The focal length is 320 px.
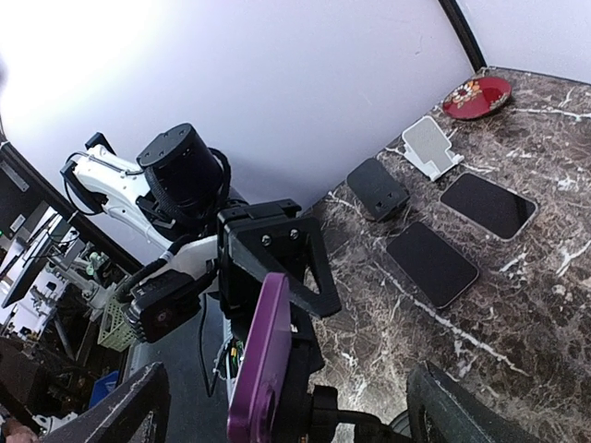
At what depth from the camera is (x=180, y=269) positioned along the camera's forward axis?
21.6 centimetres

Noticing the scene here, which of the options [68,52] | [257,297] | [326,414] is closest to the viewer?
[326,414]

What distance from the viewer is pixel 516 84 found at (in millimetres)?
491

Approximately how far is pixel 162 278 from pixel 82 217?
1.987ft

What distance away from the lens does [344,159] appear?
2.354 feet

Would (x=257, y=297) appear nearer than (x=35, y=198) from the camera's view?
Yes

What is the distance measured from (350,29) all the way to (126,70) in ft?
1.56

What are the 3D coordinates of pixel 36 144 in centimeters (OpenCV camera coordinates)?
(-57.1, -17.8, 55.1)

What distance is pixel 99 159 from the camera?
0.40 m

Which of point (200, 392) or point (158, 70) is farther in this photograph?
point (158, 70)

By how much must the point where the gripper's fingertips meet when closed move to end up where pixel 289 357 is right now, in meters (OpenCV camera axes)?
(0.001, 0.021, 0.068)

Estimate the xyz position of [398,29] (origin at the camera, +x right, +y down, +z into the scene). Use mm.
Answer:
(254, -440, 598)

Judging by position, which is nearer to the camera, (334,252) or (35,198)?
(334,252)

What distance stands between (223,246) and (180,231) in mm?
102

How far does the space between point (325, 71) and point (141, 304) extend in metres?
0.60

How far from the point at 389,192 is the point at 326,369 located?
29.4cm

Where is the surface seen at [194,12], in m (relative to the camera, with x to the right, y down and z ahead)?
(-0.183, -0.415, 0.514)

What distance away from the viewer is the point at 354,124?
2.245 feet

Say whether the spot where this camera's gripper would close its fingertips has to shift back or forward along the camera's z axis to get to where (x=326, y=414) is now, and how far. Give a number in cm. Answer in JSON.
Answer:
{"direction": "forward", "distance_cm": 3.9}

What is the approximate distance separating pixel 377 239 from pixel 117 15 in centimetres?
65.7

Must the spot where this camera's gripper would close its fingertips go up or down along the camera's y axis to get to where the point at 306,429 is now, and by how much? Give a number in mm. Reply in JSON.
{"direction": "down", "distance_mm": 48}

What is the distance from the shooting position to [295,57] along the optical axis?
1.956 feet

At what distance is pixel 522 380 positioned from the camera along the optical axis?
0.22 meters

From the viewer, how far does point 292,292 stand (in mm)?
183

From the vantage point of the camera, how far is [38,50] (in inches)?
18.12

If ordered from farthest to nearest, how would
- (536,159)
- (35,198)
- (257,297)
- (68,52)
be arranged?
(35,198), (68,52), (536,159), (257,297)

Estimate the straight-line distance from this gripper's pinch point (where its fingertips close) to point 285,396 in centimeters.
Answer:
6.0
